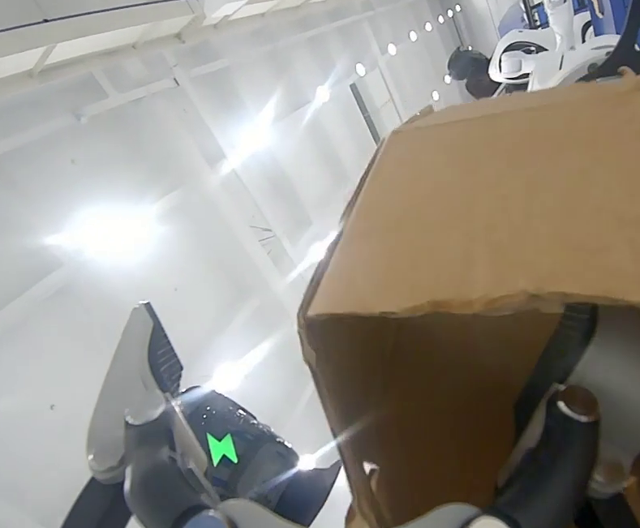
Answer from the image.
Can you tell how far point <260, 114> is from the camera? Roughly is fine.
5.0 metres
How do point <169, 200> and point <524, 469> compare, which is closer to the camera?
point <524, 469>
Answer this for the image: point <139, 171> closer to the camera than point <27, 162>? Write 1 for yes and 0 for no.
0
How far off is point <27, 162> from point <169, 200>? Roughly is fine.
1.3 metres
